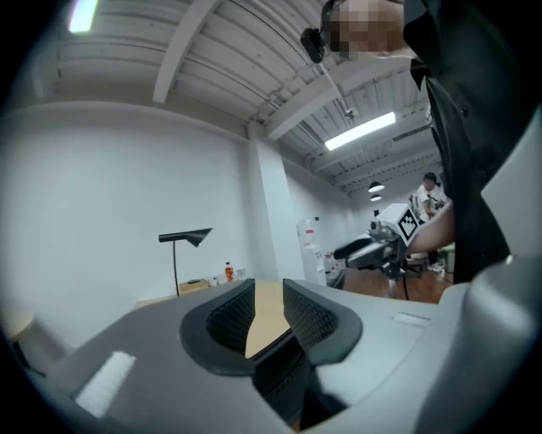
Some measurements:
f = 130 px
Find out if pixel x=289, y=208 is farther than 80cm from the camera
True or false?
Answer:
true
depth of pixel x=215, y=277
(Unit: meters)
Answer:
1.041m
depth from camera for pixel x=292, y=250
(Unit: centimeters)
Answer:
166.4cm
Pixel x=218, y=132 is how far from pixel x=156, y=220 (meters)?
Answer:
1.377m
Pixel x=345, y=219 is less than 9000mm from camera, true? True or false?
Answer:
true
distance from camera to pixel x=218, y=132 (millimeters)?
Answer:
1503mm
